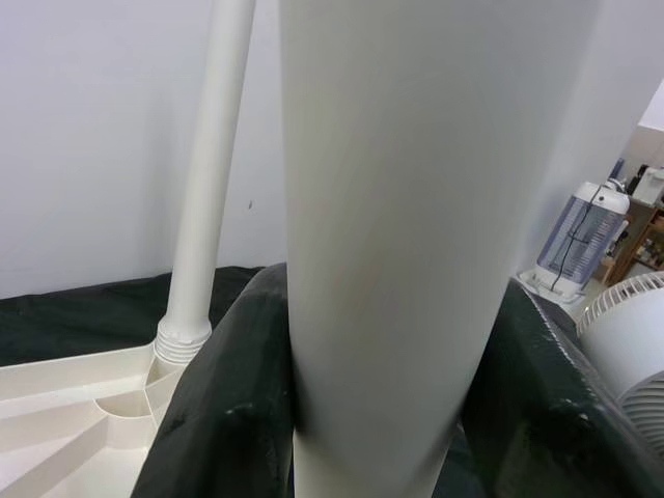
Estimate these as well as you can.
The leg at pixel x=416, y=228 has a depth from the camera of 2 inches.
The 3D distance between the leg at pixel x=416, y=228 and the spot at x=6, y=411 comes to 17 inches.
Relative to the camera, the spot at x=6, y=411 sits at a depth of 14 inches.
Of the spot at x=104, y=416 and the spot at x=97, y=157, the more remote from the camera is the spot at x=97, y=157.
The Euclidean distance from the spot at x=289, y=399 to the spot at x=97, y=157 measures 21 inches.
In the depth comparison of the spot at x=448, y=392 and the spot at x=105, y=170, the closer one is the spot at x=448, y=392.
